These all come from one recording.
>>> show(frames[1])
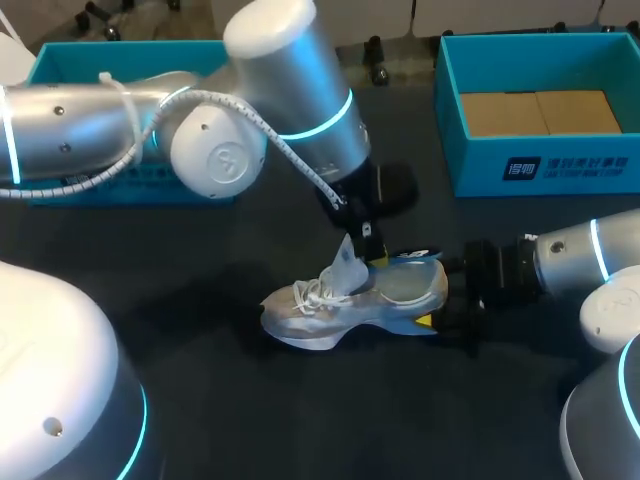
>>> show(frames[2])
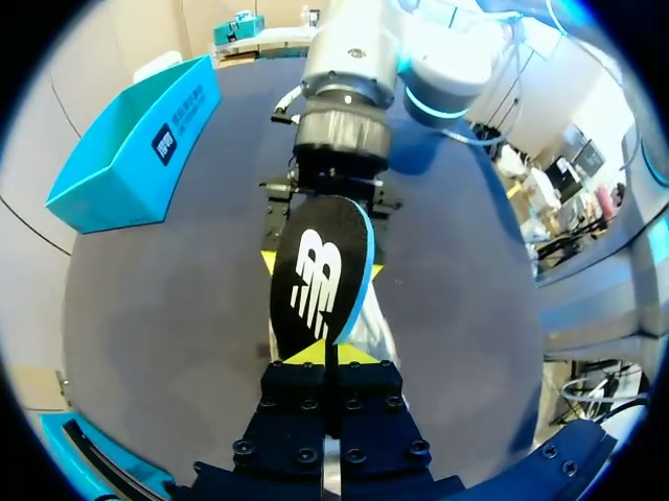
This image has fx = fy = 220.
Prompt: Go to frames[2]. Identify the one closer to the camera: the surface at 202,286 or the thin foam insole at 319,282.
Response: thin foam insole at 319,282

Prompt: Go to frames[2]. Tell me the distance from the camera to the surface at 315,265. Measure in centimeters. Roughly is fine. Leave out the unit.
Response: 13

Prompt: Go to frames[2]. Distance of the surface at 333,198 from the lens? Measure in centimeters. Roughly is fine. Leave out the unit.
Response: 13

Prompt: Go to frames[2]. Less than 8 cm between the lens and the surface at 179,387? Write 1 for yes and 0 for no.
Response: 0

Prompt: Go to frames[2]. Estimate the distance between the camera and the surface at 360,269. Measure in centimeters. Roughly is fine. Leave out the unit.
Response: 11

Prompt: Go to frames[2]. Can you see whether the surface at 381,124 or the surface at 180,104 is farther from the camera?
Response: surface at 180,104

